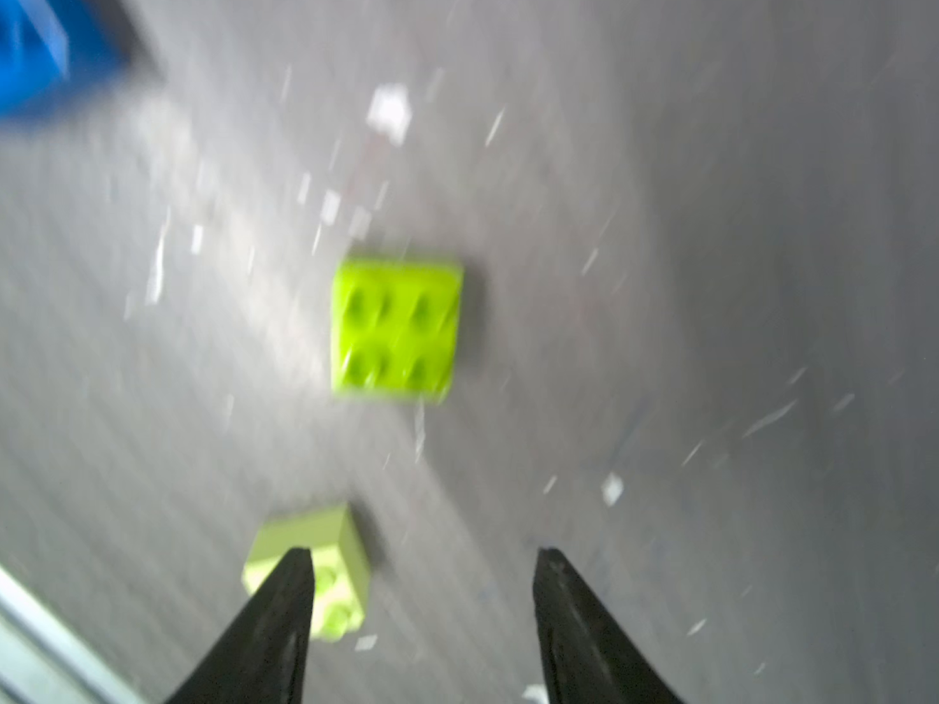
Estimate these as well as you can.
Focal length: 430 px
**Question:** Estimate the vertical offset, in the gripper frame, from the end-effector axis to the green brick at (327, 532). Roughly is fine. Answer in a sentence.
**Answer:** The up/down move of the end effector in its own frame that lines it up with the green brick at (327, 532) is 4 centimetres down.

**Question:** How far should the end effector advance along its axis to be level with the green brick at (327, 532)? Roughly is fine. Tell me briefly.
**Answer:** Looks like 4 centimetres.

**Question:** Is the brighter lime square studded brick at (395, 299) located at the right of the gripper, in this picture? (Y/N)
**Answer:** N

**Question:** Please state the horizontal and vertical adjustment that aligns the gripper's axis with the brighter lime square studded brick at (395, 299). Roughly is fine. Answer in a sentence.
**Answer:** Go 1 centimetre to the left and 4 centimetres up.

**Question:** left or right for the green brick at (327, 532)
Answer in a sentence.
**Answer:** That's left.

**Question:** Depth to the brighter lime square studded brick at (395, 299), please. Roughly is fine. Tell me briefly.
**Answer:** About 11 centimetres from the camera.

